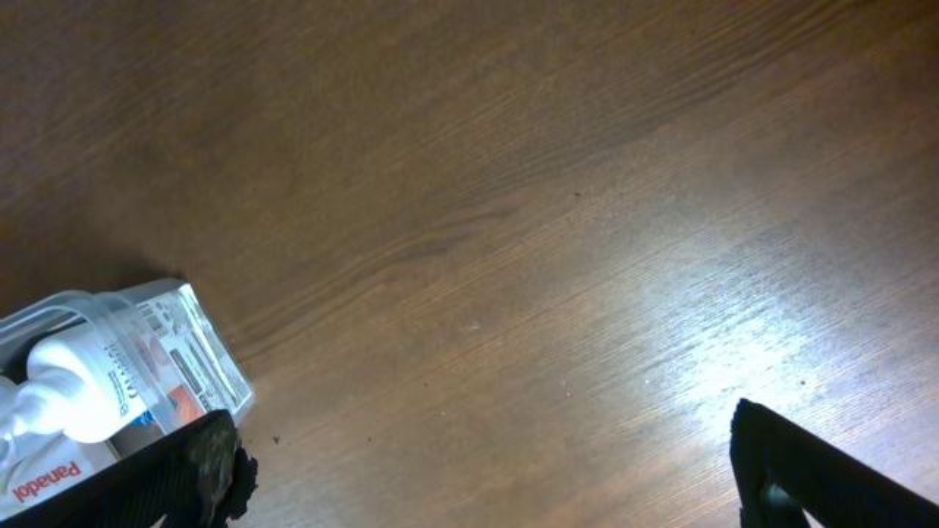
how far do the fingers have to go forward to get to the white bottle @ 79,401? The white bottle @ 79,401: 12.0 cm.
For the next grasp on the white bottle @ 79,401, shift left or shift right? Hmm, left.
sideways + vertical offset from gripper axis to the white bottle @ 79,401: Move 20.1 cm left and 9.6 cm down.
